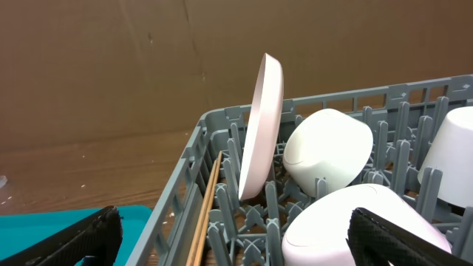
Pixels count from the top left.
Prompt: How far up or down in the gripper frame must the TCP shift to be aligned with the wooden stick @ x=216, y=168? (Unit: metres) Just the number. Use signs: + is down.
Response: 0.160

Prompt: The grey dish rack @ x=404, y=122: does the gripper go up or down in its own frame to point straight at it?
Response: down

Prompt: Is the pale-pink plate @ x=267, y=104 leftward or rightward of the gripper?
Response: right

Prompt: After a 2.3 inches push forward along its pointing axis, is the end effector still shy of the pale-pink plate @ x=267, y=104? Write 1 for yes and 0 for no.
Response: 1

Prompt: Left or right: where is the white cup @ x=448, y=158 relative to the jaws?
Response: right

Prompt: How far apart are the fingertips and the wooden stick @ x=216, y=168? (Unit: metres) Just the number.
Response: 0.325

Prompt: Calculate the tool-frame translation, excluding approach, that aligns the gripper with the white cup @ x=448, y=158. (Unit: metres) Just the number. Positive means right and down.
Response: 0.214, 0.051

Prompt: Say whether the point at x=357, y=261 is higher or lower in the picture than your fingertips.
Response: lower

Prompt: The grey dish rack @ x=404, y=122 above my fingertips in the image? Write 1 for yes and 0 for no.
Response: 1

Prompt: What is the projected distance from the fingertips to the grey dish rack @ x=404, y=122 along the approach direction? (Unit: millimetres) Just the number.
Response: 274

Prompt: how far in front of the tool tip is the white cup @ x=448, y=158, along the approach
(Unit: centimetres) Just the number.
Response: 13.5

